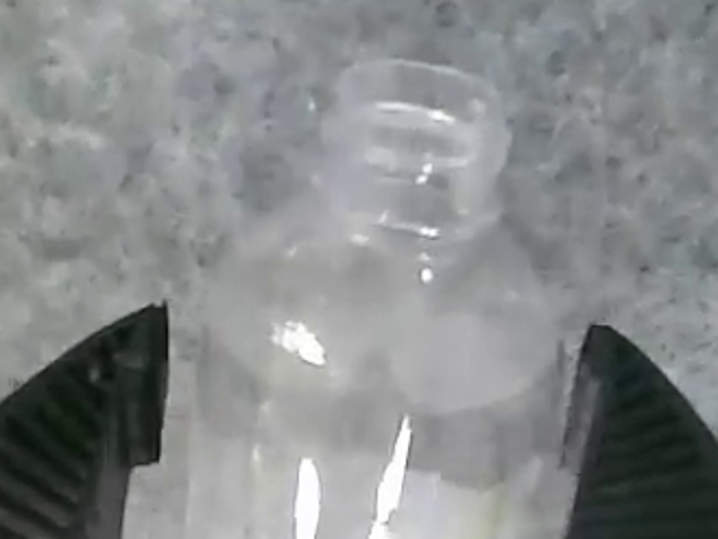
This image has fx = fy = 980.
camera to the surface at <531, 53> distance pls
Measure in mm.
118 mm
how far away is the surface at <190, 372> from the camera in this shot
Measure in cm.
13.6 cm
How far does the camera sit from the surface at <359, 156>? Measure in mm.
123 mm
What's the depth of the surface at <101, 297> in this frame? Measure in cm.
13.4 cm
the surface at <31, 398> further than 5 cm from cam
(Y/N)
Y
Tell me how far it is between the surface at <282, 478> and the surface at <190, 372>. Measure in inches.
0.8 in
